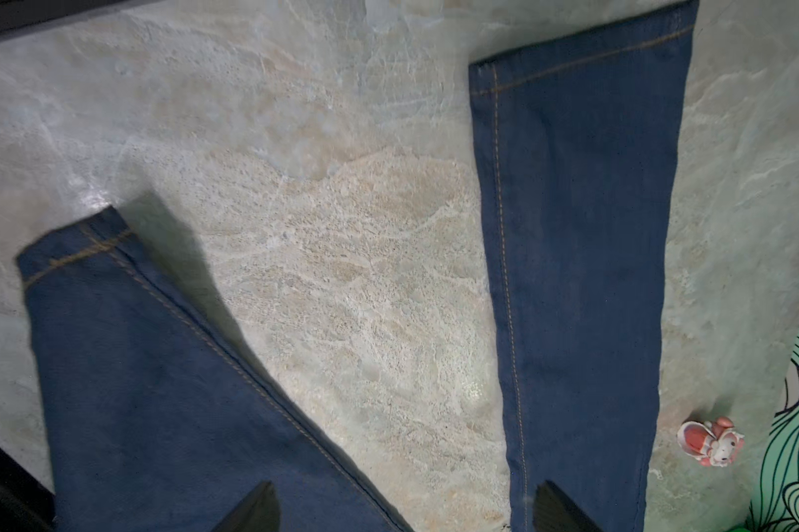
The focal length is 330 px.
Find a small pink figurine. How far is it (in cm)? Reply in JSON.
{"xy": [712, 442], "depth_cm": 37.2}
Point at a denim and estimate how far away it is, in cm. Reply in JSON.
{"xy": [170, 428], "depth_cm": 21.6}
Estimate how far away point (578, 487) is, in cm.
37.8
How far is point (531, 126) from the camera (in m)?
0.218
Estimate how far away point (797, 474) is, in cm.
48.7
